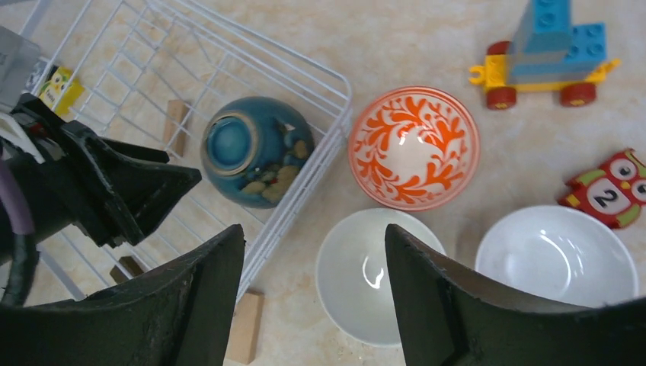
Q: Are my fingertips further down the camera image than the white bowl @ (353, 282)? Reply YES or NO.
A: NO.
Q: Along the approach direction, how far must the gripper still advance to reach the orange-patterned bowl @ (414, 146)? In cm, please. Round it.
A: Looks like 17 cm.
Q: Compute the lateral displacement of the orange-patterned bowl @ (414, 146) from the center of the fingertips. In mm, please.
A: About 98 mm to the right.
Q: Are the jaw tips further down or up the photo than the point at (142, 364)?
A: The jaw tips are further up in the photo.
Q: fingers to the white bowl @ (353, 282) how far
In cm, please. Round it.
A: 20 cm in a straight line.
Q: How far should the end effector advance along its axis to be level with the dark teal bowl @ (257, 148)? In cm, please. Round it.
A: 14 cm or so.
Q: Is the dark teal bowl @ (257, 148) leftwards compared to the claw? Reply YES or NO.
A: YES
